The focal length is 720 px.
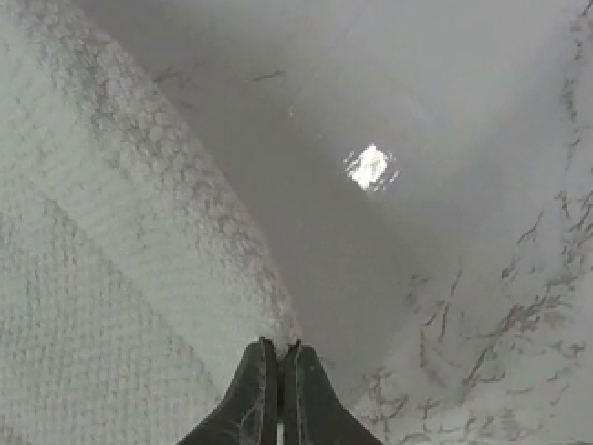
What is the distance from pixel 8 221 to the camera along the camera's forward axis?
0.271m

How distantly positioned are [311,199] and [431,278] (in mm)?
46

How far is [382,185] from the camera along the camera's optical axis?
0.221 meters

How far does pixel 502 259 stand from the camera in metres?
0.205

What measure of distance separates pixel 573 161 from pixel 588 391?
0.064 meters

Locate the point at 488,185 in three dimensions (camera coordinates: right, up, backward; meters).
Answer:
(0.055, 0.011, -0.208)

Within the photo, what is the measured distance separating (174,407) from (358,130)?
0.365 feet

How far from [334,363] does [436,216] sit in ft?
0.184

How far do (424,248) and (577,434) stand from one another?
6.8 centimetres

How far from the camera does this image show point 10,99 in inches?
9.11

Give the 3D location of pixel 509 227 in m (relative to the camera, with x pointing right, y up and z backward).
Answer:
(0.061, -0.001, -0.205)

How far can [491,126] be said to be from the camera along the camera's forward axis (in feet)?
0.684

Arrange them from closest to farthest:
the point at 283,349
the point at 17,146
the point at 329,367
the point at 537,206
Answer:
the point at 283,349 < the point at 537,206 < the point at 329,367 < the point at 17,146

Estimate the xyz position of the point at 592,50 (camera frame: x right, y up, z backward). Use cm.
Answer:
(8.1, 4.7, -19.9)

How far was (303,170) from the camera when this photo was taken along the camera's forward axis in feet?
0.759

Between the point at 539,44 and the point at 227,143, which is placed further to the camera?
the point at 227,143

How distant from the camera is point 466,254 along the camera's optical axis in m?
0.209

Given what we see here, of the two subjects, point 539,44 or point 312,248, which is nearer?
point 539,44

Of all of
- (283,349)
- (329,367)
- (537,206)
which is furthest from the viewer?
(329,367)

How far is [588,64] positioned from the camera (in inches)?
7.84

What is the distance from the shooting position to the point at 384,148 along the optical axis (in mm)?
221

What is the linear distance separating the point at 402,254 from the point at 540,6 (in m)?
0.081

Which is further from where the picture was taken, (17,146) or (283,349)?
(17,146)
